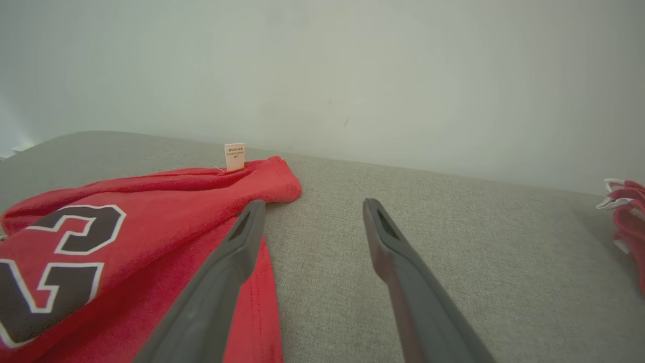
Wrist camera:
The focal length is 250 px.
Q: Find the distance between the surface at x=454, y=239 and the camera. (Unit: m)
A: 0.219
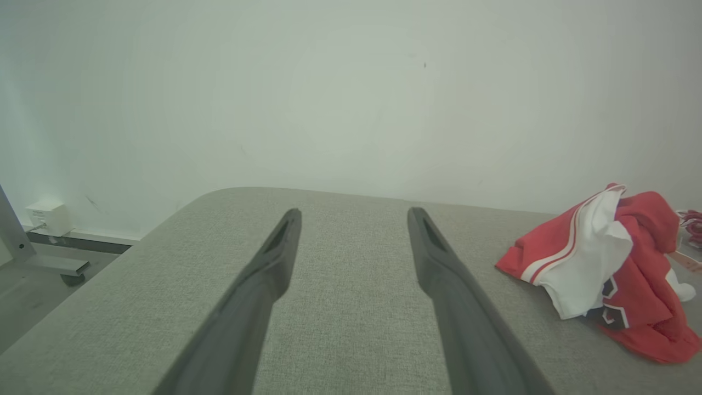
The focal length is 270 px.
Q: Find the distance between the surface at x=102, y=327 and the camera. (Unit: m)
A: 0.227
